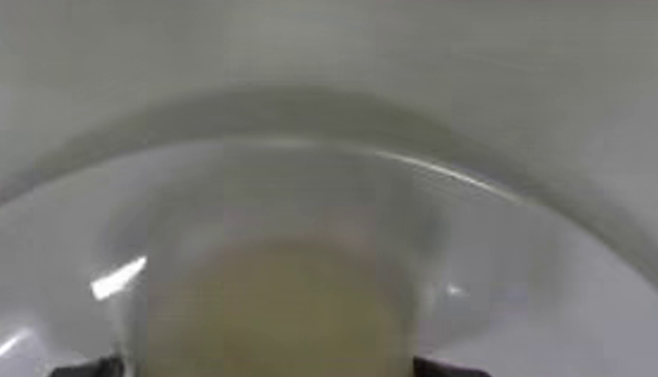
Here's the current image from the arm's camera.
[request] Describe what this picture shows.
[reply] A blurry close-up shows a shiny, pale round dish on a grey surface, with a dull yellowish rounded shape in front of it and dark tips at the bottom edge.
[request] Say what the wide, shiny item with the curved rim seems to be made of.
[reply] It seems to be made of glossy ceramic or plastic.
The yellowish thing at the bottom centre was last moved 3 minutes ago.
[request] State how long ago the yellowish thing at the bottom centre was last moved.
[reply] It was last moved 3 minutes ago.
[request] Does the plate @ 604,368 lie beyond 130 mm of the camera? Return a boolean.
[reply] true
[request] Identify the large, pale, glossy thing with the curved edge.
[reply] It looks like a plate or shallow bowl.
